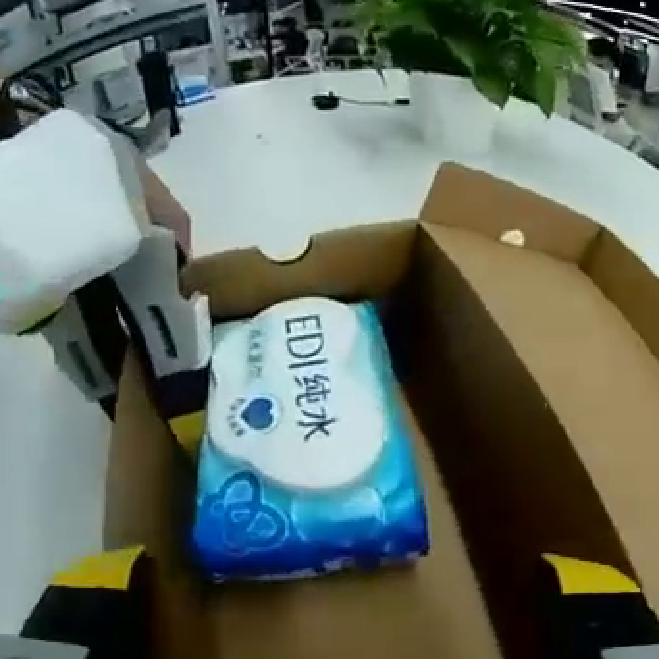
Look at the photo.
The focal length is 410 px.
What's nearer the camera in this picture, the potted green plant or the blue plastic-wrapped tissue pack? the blue plastic-wrapped tissue pack
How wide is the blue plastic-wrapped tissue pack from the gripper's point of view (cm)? 8.6 centimeters
